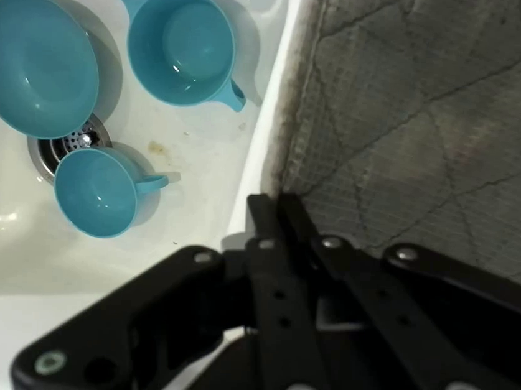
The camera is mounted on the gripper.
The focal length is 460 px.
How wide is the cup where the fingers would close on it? 9.8 cm
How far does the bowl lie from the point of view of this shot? 48.0 cm
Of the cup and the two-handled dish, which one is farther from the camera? the cup
